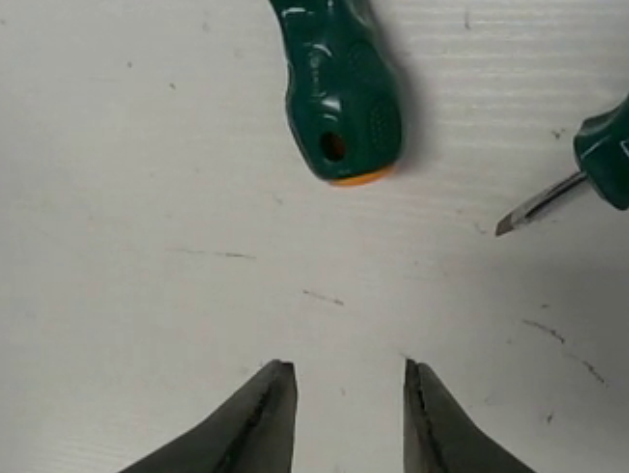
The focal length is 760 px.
Input: Estimate the distance that separates pixel <288, 433> and pixel <446, 207>. [inches]
Output: The estimated distance from pixel <446, 207> to pixel <288, 433> is 4.9 in.
Input: Pixel <288, 433> and pixel <518, 72>: how much farther off is the second one, in inches?
Output: Along the optical axis, pixel <518, 72> lies beyond pixel <288, 433> by 3.1 in.
Input: Check if pixel <273, 317> is closer to camera than pixel <323, 8>.
Output: No
Input: Let me know the depth of pixel <585, 389>. [inches]
Output: Pixel <585, 389> is at a depth of 9.8 in.
Input: What's the straight distance from pixel <585, 389> over to pixel <273, 317>, in inches?
Output: Measured point to point, pixel <585, 389> and pixel <273, 317> are 4.6 in apart.
Input: Can you tell how far pixel <446, 207> is from the camera, in inches?
Output: Pixel <446, 207> appears at a camera distance of 9.6 in.
Input: What's the camera's distance to pixel <251, 472>, in inches?
Output: The camera is separated from pixel <251, 472> by 3.8 in.
